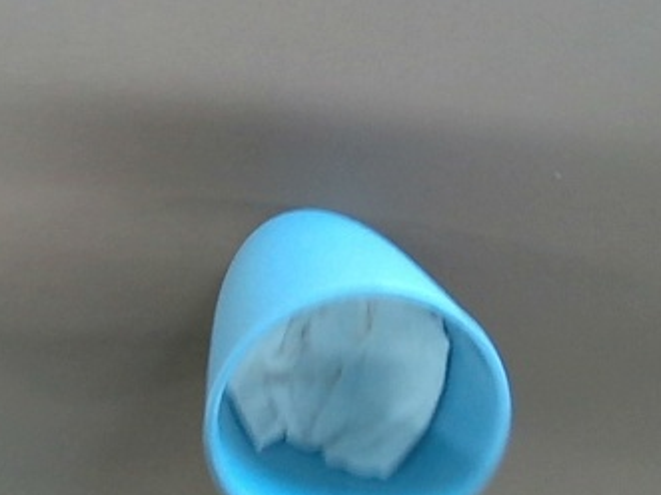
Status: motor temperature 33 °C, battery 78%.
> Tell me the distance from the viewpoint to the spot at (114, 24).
about 26.4 centimetres
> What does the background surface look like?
Plain grey-brown surface
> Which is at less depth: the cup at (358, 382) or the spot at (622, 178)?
the cup at (358, 382)
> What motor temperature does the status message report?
33 °C
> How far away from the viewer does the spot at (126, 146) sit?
about 27.9 centimetres
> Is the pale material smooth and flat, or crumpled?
Crumpled
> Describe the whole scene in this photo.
A light blue cup sits near the bottom of the view, with its open end facing the camera. A crumpled pale piece of material, like tissue or cloth, is inside it. The background is a plain, blurry grey-brown surface with nothing else on it.
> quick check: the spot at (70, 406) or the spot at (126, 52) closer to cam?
the spot at (126, 52)
